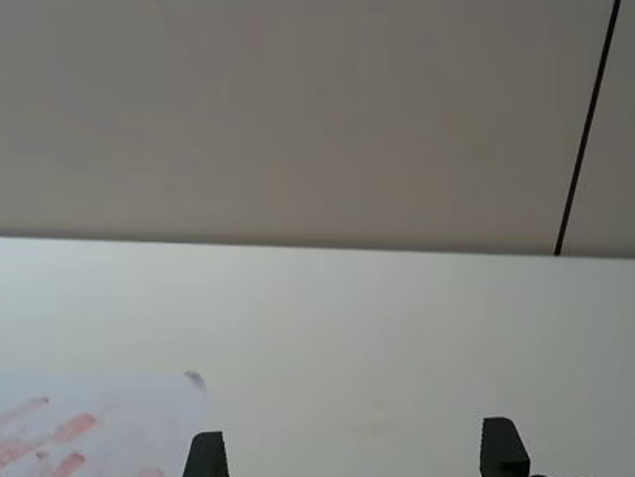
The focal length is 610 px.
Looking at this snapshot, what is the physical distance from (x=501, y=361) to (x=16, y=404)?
0.29 m

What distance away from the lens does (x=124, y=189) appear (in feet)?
1.56

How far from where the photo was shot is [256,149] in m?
0.44

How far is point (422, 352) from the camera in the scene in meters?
0.38

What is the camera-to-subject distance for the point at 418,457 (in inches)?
12.36

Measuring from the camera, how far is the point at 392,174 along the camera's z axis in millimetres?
440

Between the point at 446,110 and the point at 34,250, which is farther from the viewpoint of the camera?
the point at 34,250

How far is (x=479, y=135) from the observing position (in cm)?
41.6

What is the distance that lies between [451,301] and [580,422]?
4.69 inches

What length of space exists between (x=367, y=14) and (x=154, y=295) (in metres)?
0.23

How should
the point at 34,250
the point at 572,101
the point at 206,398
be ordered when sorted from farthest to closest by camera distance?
the point at 34,250, the point at 572,101, the point at 206,398

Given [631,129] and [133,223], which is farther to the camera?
[133,223]

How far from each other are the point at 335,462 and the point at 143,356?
5.59 inches

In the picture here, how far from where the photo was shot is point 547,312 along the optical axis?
0.41m

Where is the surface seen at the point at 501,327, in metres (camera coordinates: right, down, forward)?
(0.121, 0.059, 0.394)

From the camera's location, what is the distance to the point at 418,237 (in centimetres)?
46.6

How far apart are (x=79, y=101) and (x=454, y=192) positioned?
0.894ft

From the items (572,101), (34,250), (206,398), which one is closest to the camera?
(206,398)

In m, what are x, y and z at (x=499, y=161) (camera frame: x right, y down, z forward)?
(0.126, -0.053, 0.424)

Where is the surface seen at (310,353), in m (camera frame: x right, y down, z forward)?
(-0.004, 0.073, 0.379)

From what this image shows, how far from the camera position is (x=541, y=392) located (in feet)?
1.14

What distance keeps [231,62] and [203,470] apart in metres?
0.31

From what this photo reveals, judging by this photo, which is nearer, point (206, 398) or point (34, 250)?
point (206, 398)
